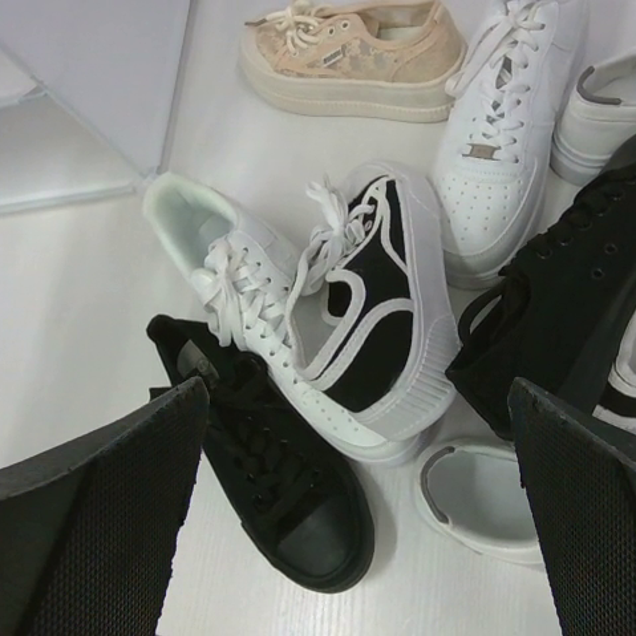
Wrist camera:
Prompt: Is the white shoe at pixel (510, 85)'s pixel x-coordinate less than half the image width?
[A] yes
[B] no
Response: B

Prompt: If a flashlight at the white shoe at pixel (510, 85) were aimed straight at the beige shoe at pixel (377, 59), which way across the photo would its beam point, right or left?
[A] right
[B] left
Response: B

